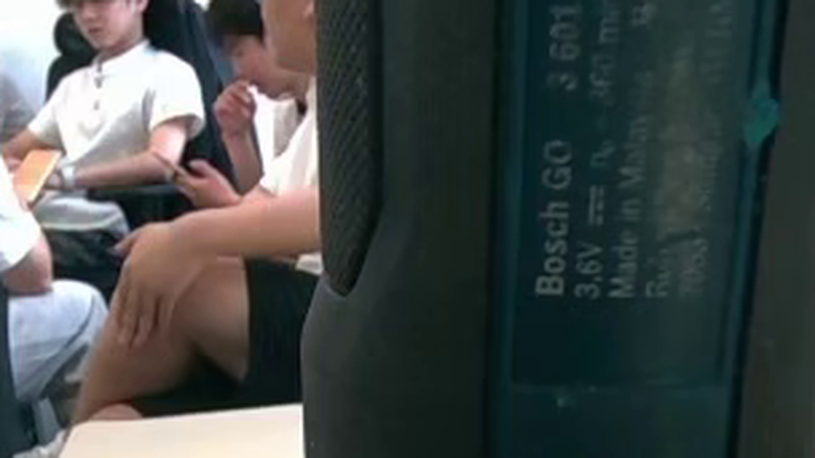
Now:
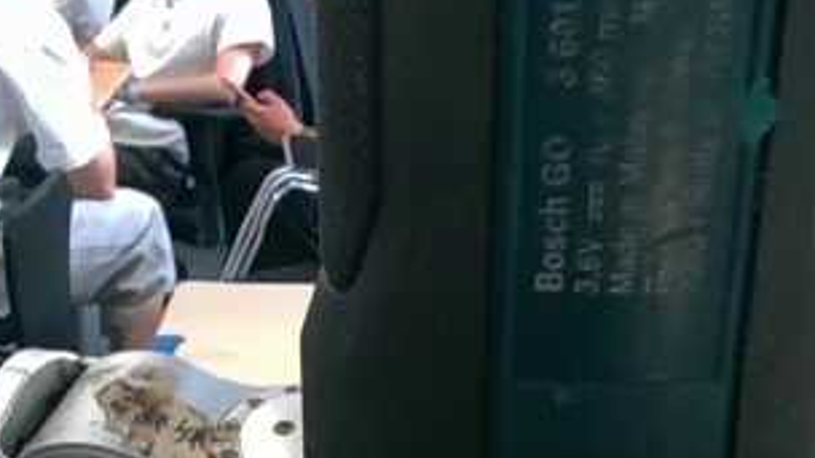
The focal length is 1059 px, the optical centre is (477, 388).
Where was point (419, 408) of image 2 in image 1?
on the gripper
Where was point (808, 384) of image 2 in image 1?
on the gripper
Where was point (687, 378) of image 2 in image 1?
on the gripper
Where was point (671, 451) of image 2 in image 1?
on the gripper
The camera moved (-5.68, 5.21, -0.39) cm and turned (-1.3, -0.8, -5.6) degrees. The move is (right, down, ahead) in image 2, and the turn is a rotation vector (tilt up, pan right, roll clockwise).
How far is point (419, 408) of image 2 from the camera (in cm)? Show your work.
In image 1: it moves with the camera, so can't triangulate
Estimated depth ≈ 6.5 cm
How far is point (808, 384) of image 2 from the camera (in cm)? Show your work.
In image 1: it moves with the camera, so can't triangulate
Estimated depth ≈ 6.7 cm
